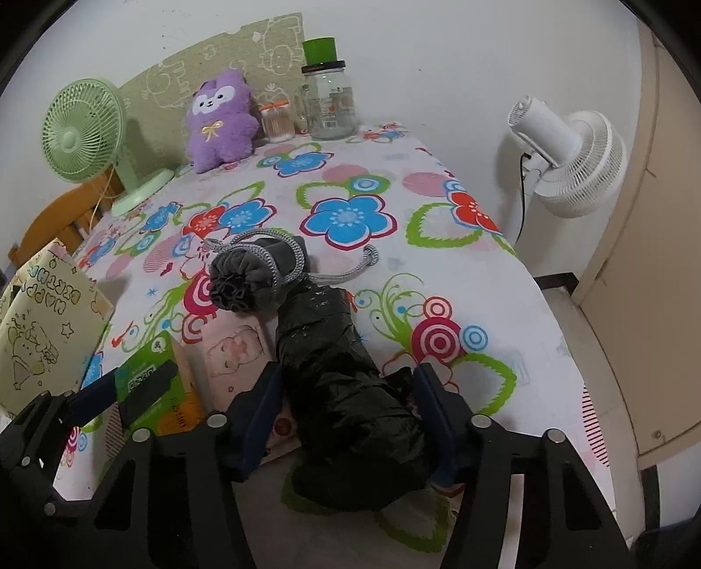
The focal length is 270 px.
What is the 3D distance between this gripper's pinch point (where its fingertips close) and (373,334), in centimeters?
2.8

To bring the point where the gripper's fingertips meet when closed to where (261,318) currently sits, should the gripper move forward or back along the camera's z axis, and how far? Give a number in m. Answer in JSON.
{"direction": "forward", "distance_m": 0.027}

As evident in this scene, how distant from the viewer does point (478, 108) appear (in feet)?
1.510

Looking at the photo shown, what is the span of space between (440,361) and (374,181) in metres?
0.210

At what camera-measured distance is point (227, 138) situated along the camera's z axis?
1.215 ft

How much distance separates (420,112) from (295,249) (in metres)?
0.542

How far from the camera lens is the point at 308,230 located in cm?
21.8

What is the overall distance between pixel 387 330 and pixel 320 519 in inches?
4.07

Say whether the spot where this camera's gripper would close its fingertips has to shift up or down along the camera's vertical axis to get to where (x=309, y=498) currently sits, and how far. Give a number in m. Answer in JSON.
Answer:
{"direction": "down", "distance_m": 0.036}

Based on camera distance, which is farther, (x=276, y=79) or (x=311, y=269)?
(x=276, y=79)

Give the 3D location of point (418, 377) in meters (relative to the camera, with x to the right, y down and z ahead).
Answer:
(0.028, 0.031, 0.104)

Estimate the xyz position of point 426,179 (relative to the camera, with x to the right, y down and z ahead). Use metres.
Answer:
(0.083, -0.130, 0.261)

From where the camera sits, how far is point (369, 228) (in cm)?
21.1

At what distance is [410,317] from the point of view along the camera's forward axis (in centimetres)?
15.0

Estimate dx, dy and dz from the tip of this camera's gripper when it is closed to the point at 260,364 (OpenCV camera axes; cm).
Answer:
(-4.6, -0.3, 0.2)

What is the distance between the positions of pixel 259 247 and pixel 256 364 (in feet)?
0.206

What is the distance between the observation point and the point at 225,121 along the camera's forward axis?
358mm

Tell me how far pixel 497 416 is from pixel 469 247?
12.4 centimetres

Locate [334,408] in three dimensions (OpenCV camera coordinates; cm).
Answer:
(-0.5, 3.8, 9.0)

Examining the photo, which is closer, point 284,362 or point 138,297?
point 284,362

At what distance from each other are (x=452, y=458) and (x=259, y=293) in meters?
0.115

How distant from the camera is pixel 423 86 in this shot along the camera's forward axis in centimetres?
42.9

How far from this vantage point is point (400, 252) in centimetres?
18.7

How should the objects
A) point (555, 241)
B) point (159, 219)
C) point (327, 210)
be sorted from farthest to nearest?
point (555, 241) > point (159, 219) > point (327, 210)

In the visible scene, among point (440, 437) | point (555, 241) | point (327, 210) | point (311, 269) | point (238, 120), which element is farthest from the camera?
point (555, 241)

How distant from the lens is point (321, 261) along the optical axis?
190 millimetres

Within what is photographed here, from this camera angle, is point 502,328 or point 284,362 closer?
point 284,362
